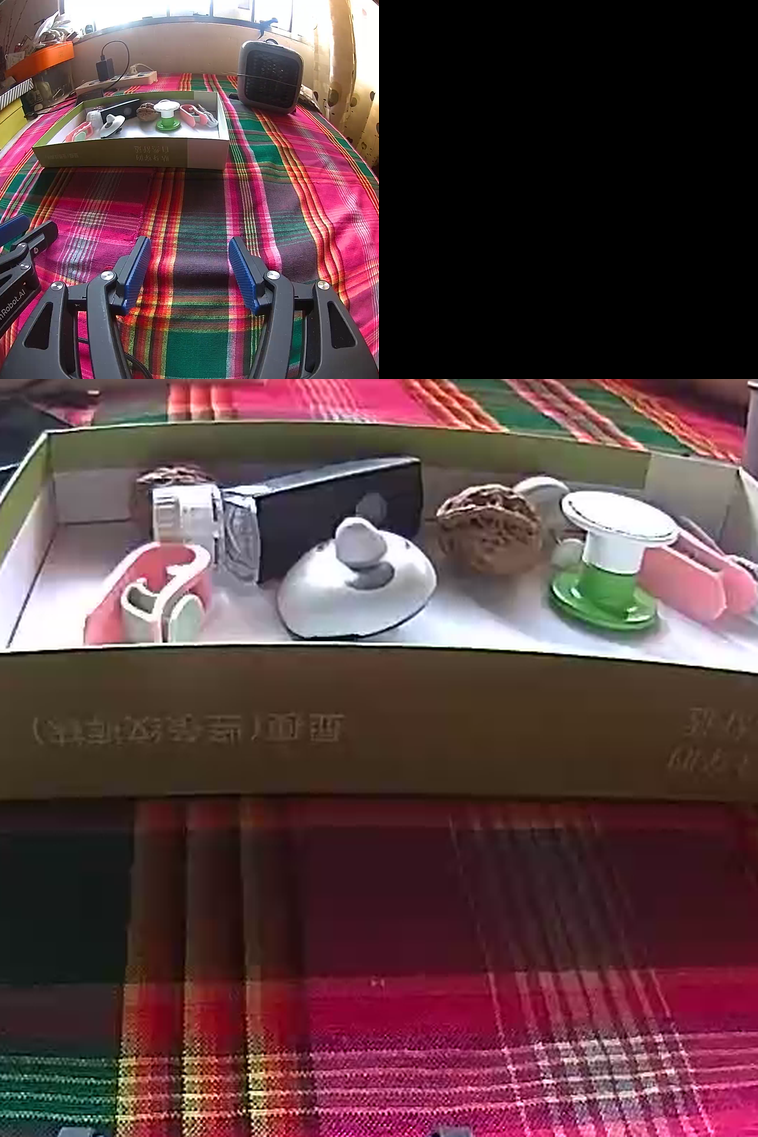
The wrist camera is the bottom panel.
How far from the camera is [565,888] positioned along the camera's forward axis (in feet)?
0.56

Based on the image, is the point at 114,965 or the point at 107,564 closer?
the point at 114,965

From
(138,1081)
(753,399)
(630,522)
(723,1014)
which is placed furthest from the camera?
(753,399)

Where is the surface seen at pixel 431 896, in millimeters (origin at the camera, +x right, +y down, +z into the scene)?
(10, 26, 165)

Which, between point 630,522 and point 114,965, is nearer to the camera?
point 114,965

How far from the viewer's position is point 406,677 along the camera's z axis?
16.6 centimetres

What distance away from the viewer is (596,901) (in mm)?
169

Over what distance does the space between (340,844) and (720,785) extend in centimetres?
8.8

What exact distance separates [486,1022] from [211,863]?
0.197 ft

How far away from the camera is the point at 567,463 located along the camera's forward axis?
293mm

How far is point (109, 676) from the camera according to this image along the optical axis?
6.21 inches

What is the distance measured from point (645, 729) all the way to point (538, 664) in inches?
1.19

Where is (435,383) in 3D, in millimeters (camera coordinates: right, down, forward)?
(37, -217, 482)

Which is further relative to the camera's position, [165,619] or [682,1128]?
[165,619]

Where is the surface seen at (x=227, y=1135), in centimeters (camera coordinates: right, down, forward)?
(-2.2, 5.6, 12.2)

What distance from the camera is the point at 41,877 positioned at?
15.9cm

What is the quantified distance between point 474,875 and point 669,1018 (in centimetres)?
4.7

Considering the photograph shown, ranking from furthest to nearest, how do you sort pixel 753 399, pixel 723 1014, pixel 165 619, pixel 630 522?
pixel 753 399, pixel 630 522, pixel 165 619, pixel 723 1014

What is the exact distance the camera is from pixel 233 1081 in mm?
130

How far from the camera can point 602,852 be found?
18.1 cm

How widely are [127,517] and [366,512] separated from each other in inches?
3.26

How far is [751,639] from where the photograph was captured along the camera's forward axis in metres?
0.27

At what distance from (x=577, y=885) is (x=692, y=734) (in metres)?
0.04
